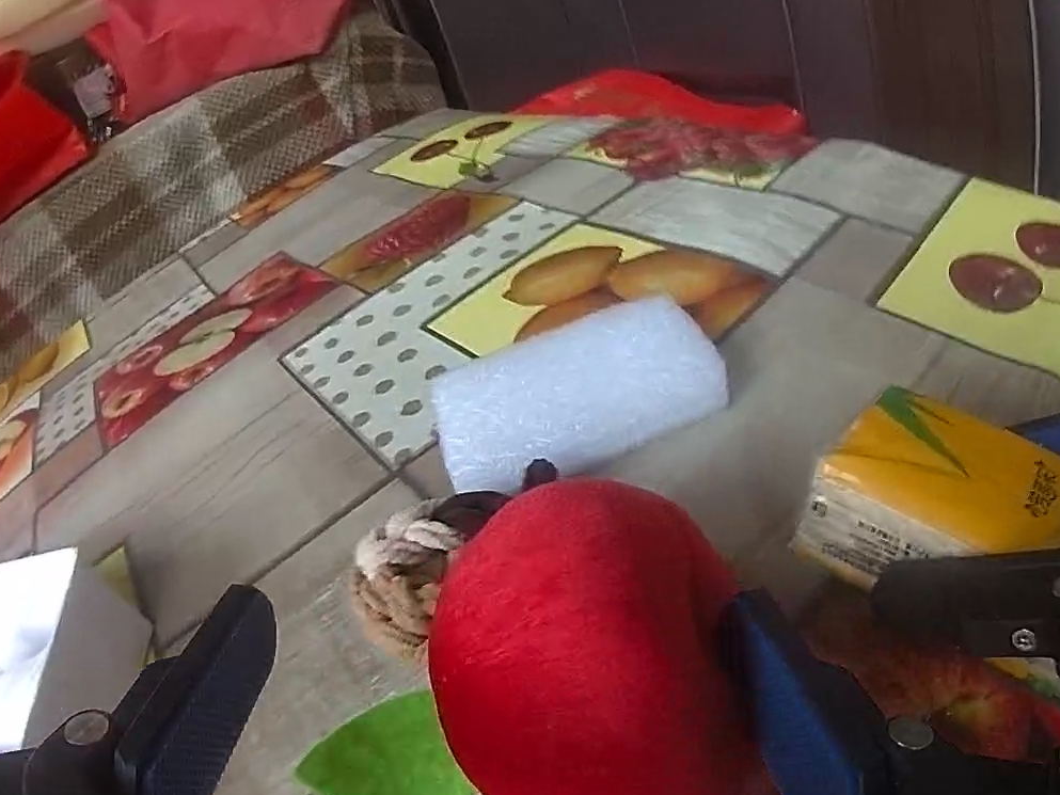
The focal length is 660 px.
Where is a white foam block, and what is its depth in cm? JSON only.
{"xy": [632, 372], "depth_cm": 19.4}
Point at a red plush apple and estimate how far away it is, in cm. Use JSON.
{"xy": [585, 700], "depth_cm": 9.2}
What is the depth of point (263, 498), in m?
0.236
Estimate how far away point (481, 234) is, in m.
0.345
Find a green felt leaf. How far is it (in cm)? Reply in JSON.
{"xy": [418, 767], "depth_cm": 13.6}
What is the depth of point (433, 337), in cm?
28.2
